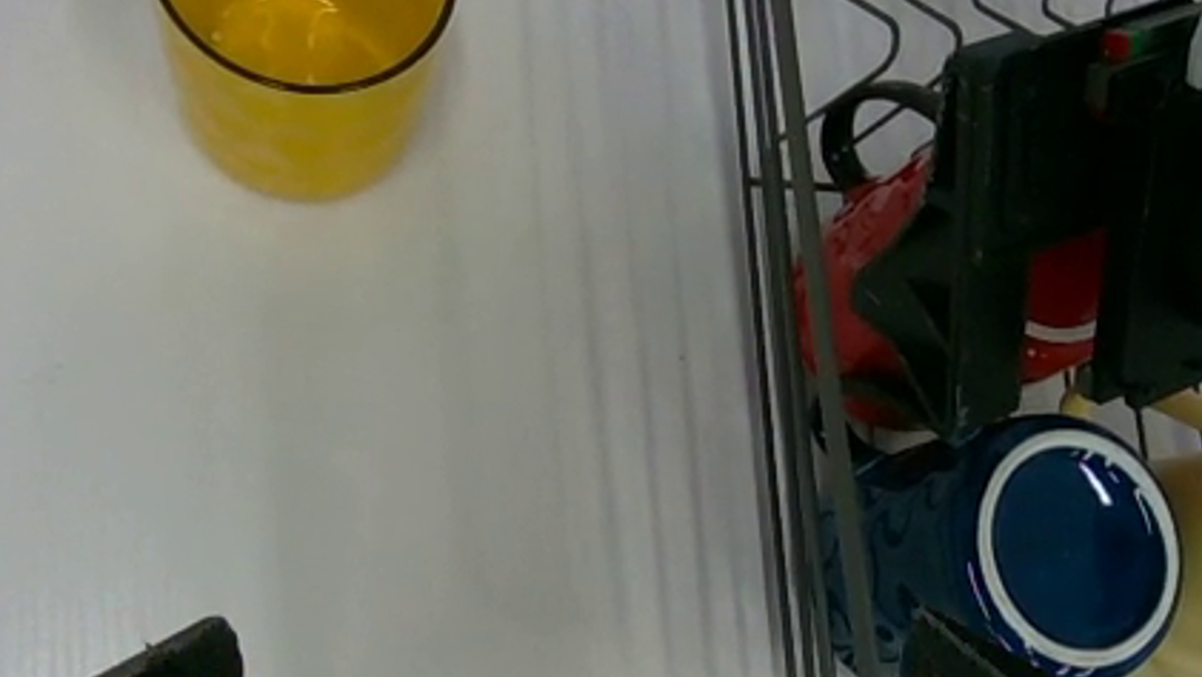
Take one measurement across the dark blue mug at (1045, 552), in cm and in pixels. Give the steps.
Actual size ≈ 9.0 cm
Edges: (872, 573), (1178, 537)
Size in pixels = sqrt((1178 - 872)^2 + (573 - 537)^2) = 308 px
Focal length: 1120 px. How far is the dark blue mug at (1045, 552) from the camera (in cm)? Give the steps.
Depth = focal length * actual size / size in pixels = 1120 * 9.0 / 308 = 32.7 cm
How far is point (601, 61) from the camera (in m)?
0.432
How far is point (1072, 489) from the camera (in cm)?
33.0
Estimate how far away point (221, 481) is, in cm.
37.3
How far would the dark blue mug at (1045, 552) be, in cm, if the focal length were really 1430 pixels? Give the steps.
Depth = focal length * actual size / size in pixels = 1430 * 9.0 / 308 = 41.8 cm
